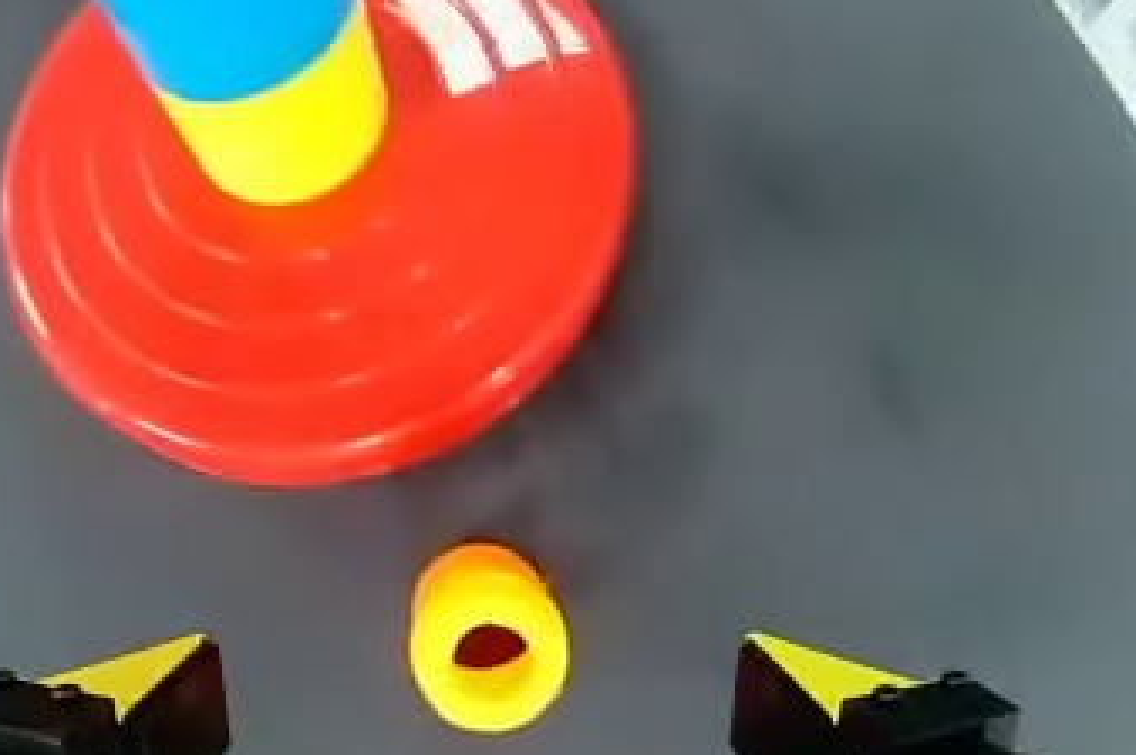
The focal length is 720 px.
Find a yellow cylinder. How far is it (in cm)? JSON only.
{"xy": [490, 692], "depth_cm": 12.0}
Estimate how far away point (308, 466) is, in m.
0.150
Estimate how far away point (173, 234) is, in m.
0.150
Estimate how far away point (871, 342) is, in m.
0.183
